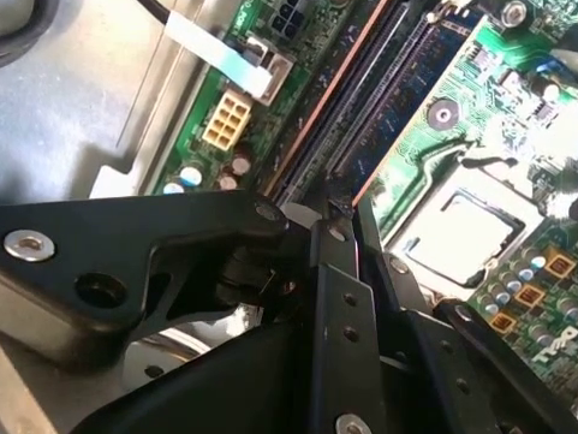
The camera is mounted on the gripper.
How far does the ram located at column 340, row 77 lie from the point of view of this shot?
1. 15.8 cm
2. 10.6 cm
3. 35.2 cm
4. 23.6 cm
1
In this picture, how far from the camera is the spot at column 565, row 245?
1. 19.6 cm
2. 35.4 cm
1
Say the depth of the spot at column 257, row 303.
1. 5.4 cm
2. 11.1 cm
2
